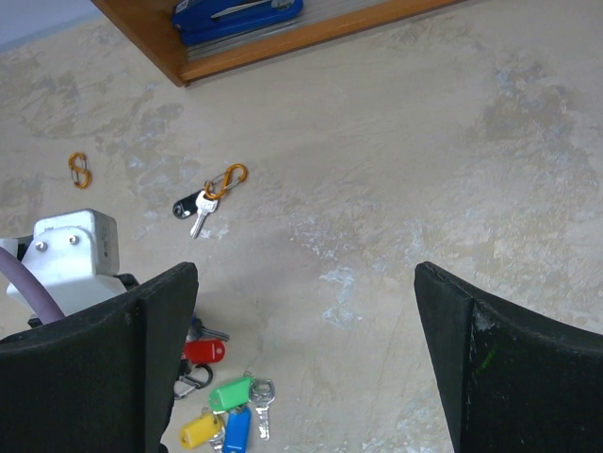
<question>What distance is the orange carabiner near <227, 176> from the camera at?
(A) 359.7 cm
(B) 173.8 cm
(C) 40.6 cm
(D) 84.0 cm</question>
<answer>(C)</answer>
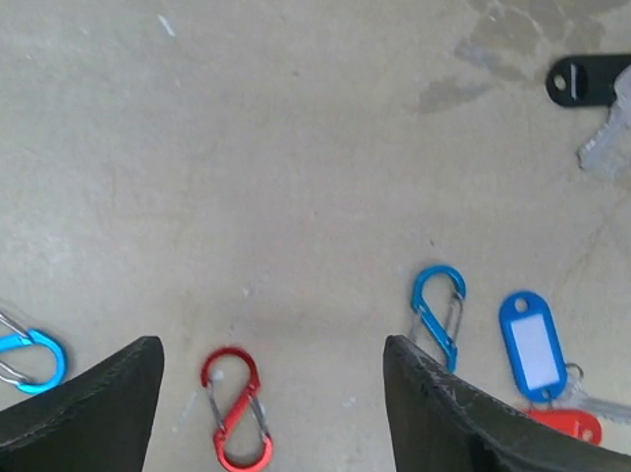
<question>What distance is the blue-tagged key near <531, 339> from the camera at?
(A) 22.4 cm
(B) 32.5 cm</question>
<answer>(A)</answer>
